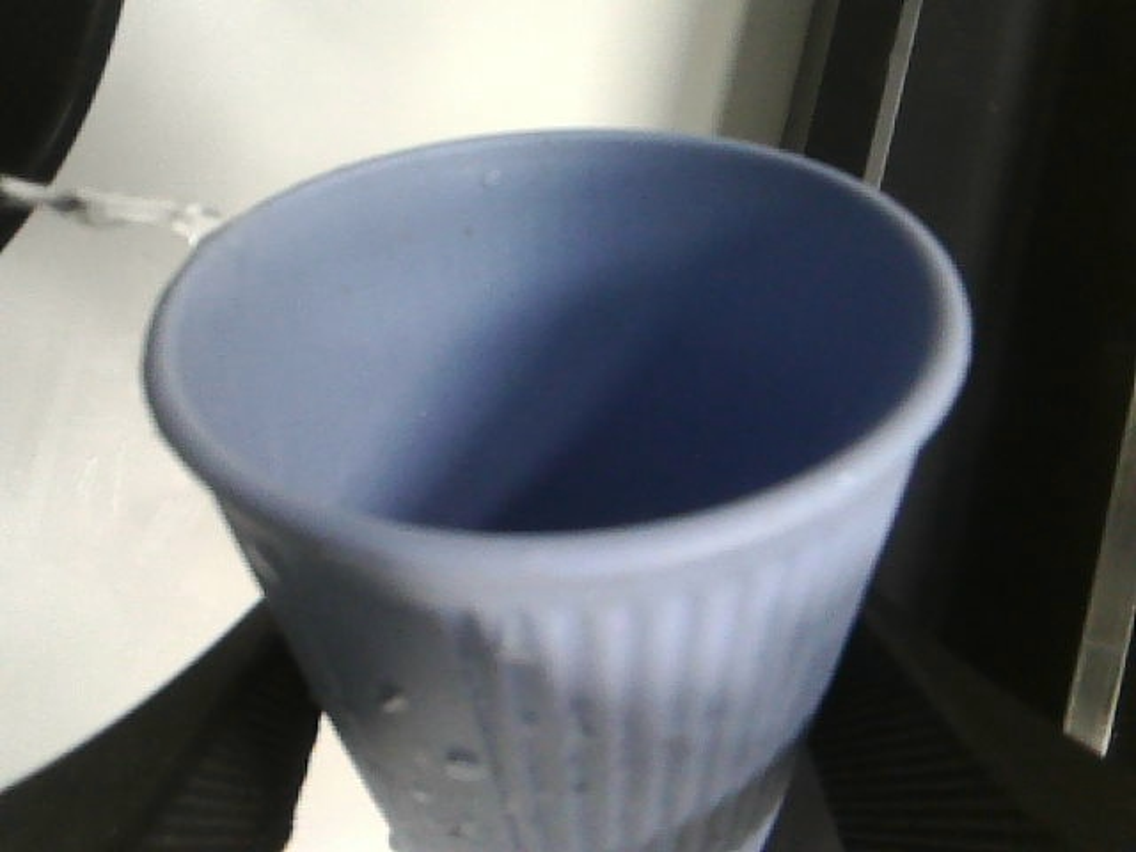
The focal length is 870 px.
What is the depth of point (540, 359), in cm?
13.9
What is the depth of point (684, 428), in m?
0.14
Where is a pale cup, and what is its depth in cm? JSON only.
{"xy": [568, 481], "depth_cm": 15.2}
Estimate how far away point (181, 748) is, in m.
0.08
